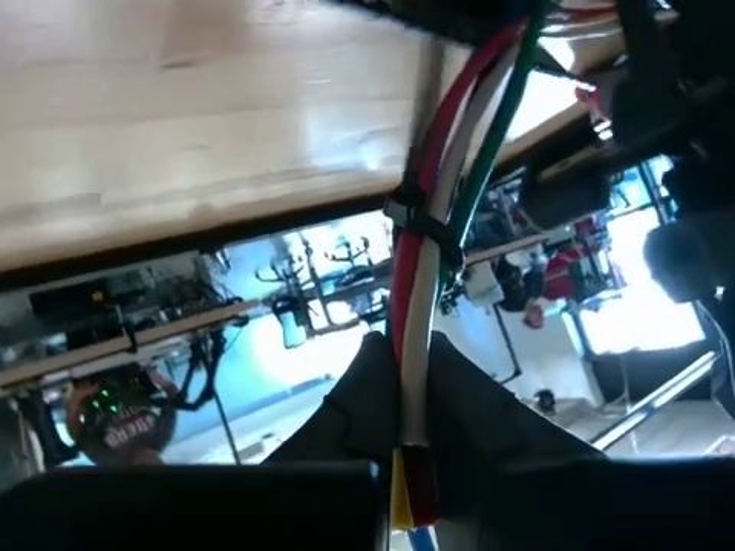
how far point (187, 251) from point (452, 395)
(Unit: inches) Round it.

about 19 in

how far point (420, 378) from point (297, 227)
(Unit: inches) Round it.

about 19 in

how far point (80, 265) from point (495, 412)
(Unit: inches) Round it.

about 19 in

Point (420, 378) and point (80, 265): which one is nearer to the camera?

point (420, 378)

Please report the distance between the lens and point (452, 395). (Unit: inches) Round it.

about 3 in

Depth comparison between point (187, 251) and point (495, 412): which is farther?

point (187, 251)

